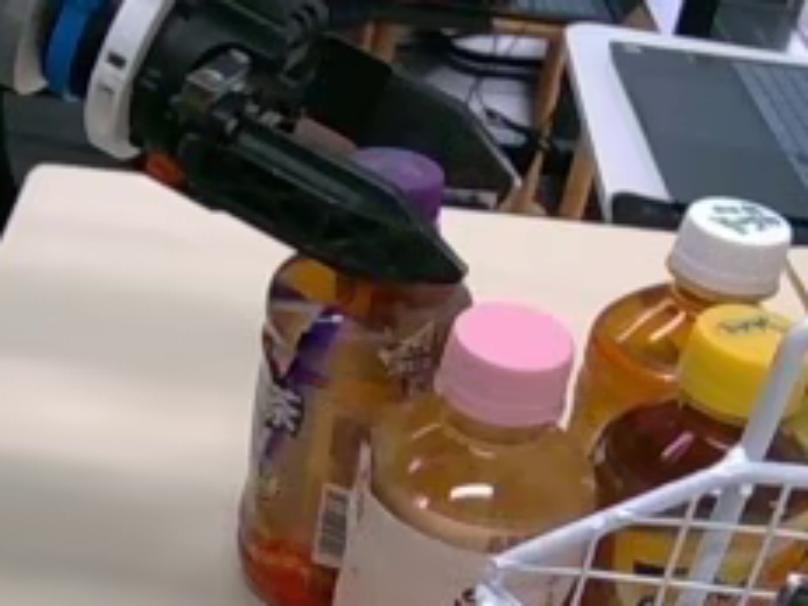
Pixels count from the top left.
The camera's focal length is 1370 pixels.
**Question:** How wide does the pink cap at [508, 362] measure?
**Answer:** Approx. 3.0 centimeters

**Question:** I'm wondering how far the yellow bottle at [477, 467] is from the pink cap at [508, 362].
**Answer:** Approx. 2.7 centimeters

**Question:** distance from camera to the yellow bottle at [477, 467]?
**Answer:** Approx. 33.9 centimeters

